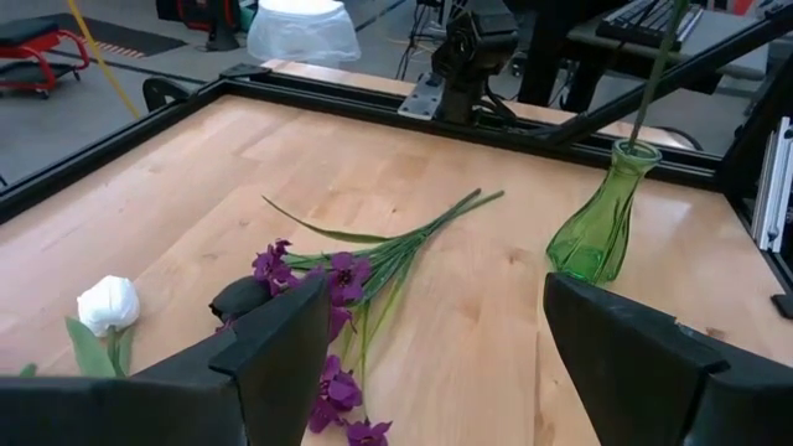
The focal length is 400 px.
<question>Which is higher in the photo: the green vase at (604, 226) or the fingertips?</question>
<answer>The green vase at (604, 226) is higher in the photo.</answer>
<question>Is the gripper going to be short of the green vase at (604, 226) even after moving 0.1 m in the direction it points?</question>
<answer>Yes.</answer>
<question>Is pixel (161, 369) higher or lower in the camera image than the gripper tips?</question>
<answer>In the camera image, pixel (161, 369) appears lower than the gripper tips.</answer>
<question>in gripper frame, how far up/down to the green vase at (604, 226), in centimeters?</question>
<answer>It's 6 cm down in the gripper's frame.</answer>
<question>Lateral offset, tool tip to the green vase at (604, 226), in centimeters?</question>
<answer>About 16 cm right, I think.</answer>
